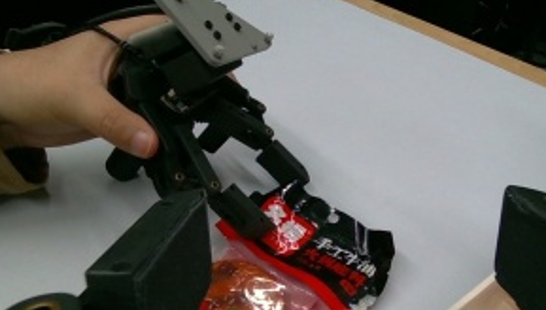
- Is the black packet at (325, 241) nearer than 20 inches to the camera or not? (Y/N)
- Y
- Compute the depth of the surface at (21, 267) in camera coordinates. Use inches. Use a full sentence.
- The depth of the surface at (21, 267) is 11.1 inches.
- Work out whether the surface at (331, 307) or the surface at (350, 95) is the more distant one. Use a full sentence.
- In this photo, of the surface at (331, 307) and the surface at (350, 95), the more distant one is the surface at (350, 95).
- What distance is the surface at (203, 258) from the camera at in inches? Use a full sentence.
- Judging by eye, the surface at (203, 258) is 3.5 inches from the camera.
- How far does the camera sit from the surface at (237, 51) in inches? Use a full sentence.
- In this image, the depth of the surface at (237, 51) is roughly 9.8 inches.
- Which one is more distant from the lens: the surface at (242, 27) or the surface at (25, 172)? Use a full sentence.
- In terms of distance to the camera, between the surface at (242, 27) and the surface at (25, 172) the larger belongs to the surface at (25, 172).
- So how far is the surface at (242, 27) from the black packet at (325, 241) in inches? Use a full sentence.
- The segment joining the surface at (242, 27) and the black packet at (325, 241) has a length of 5.7 inches.
